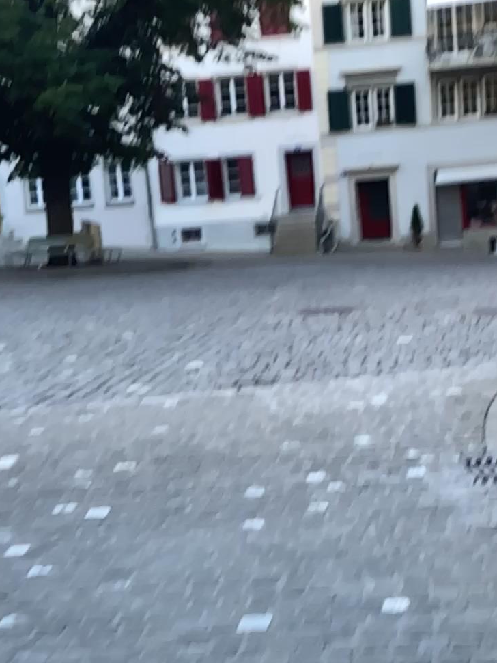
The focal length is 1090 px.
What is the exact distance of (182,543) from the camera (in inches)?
178

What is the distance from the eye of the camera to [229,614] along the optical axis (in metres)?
3.67

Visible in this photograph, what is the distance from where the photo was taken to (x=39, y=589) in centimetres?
404

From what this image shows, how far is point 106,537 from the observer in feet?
15.2

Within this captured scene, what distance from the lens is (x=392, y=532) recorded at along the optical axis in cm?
447
